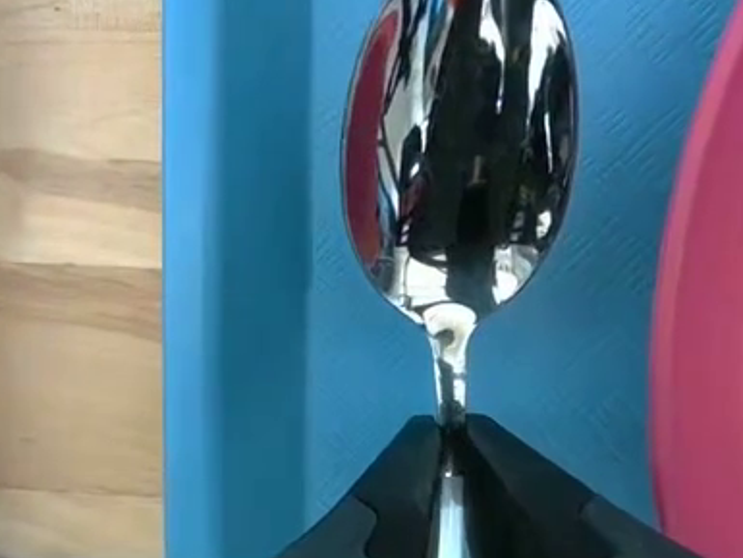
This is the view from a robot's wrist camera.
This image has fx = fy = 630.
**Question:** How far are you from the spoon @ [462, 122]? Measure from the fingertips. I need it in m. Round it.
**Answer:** Roughly 0.05 meters.

